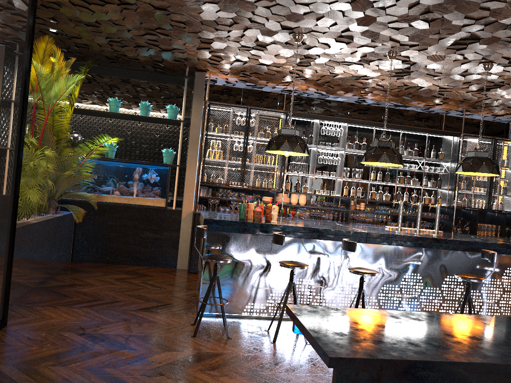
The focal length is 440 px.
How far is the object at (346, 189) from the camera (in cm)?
879.4
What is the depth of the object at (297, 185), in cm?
860.9
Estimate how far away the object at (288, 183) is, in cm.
861.0
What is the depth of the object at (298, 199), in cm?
851.0
